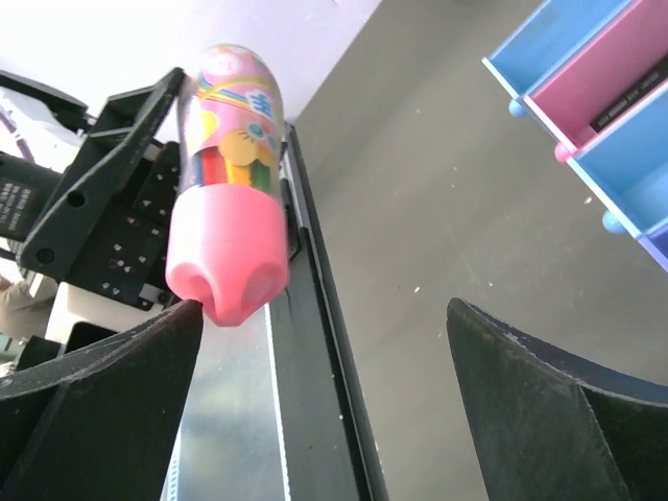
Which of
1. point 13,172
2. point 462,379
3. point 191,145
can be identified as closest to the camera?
point 462,379

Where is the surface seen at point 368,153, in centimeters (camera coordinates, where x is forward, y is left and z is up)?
(60.9, -5.2, 14.9)

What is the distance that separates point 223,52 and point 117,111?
0.08 m

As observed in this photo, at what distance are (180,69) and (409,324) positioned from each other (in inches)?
13.63

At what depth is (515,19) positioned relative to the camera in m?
0.46

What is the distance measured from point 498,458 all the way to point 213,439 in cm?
71.9

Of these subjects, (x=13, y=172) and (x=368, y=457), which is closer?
(x=13, y=172)

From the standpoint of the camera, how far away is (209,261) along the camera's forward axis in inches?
5.15

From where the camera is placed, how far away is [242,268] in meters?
0.13

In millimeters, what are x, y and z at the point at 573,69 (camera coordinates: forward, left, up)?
(307, -182, 140)

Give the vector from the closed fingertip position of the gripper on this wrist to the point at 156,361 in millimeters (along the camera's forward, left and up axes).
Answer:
(-40, 44, -9)

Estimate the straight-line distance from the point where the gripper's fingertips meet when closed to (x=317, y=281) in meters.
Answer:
0.47

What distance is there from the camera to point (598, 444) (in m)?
0.07

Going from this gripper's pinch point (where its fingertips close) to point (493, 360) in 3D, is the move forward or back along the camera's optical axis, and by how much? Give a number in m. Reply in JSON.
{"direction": "back", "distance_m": 0.041}

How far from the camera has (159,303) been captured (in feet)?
0.81

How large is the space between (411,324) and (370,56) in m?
0.49

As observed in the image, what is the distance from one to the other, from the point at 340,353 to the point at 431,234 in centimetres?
19.3

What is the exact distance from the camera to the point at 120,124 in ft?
0.75

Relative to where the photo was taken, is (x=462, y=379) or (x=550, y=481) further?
(x=462, y=379)

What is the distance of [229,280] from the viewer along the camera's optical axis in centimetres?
13.2

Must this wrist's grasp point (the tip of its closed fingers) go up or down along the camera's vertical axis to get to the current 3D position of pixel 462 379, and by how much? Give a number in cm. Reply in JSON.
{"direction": "down", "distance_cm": 2.0}

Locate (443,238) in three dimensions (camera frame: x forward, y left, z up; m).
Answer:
(0.446, -0.119, 0.017)

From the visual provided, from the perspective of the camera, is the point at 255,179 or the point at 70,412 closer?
the point at 70,412

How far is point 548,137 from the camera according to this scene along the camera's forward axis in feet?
1.25

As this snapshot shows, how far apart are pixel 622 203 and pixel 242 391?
1.964 ft

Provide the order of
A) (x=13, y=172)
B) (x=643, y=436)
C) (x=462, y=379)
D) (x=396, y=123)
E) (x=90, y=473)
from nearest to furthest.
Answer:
(x=643, y=436), (x=90, y=473), (x=462, y=379), (x=13, y=172), (x=396, y=123)

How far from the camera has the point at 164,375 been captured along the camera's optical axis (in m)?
0.12
